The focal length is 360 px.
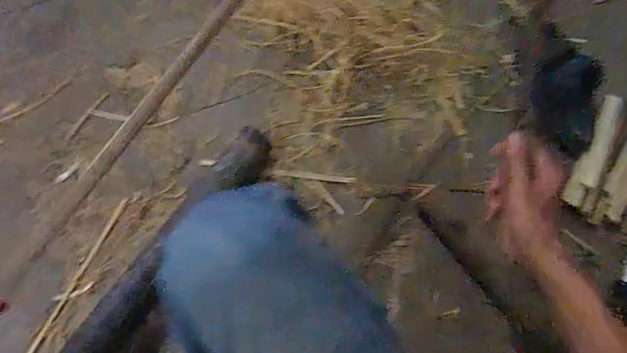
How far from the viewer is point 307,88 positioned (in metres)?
0.69

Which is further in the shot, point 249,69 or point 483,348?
point 249,69

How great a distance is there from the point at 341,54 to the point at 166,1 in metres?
0.41

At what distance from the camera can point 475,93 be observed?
68.0 centimetres

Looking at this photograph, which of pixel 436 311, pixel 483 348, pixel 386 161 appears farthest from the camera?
pixel 386 161

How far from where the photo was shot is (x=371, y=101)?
2.247 ft

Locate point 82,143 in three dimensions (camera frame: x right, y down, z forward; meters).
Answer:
(-0.430, -0.061, 0.665)

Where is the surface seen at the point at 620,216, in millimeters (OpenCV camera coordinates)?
(552, 71, 640)

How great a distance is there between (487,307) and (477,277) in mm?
48

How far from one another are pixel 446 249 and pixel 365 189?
0.556ft

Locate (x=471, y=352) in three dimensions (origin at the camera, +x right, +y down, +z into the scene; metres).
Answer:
(0.233, 0.260, 0.527)

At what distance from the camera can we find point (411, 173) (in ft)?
2.17

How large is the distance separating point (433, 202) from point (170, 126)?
19.63 inches

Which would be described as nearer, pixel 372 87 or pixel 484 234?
pixel 484 234

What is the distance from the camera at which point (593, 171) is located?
0.63 meters

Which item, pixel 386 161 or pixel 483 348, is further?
pixel 386 161

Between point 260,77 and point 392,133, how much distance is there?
0.909 feet

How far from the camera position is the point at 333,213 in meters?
0.62

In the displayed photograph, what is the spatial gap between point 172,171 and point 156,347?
29.1 centimetres

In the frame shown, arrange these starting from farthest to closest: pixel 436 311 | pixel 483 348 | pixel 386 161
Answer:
1. pixel 386 161
2. pixel 436 311
3. pixel 483 348

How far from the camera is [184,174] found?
0.66 m

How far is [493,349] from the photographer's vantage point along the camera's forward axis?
0.51 metres

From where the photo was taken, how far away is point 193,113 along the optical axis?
2.196ft
